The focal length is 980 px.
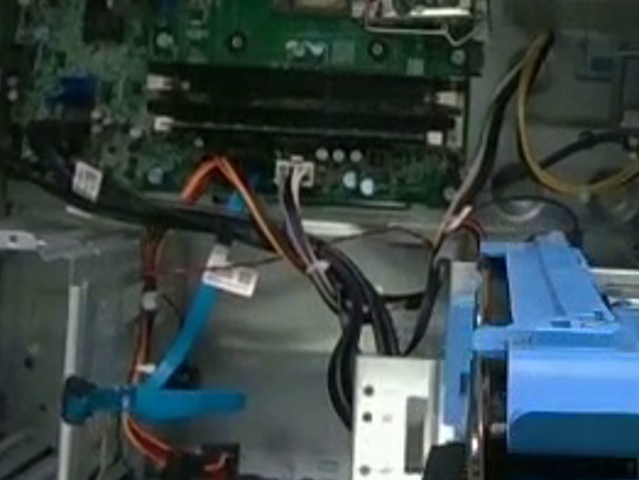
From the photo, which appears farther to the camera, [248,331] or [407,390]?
[248,331]

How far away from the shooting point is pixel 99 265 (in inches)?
17.18

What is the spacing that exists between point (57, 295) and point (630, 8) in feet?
1.133

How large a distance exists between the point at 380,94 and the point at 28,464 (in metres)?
0.244

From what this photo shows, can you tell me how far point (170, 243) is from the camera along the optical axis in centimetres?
48.9

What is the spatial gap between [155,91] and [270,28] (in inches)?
2.66

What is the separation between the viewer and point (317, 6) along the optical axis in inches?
20.10

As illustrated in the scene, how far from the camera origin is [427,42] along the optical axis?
1.654ft

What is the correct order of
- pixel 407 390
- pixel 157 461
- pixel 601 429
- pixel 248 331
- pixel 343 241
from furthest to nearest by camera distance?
pixel 248 331
pixel 343 241
pixel 157 461
pixel 407 390
pixel 601 429

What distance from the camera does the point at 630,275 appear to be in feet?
1.156

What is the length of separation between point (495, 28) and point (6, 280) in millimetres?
297

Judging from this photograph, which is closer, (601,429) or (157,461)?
(601,429)

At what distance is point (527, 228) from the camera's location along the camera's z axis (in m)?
0.499

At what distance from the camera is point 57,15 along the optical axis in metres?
0.537

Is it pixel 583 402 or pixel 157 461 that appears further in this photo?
pixel 157 461

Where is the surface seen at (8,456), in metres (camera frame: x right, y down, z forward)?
(-0.146, 0.102, 0.517)

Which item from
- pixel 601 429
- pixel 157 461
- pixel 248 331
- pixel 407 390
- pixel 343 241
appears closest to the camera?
pixel 601 429

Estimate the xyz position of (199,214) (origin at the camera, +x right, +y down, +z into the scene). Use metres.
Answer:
(-0.055, -0.013, 0.479)

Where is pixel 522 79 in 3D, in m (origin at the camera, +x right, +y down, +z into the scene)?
(0.101, -0.080, 0.475)

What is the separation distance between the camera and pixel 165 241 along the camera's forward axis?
0.488 m

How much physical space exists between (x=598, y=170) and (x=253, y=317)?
202 mm

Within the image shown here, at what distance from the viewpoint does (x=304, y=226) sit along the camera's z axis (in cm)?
52.2

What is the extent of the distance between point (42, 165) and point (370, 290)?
0.549 ft
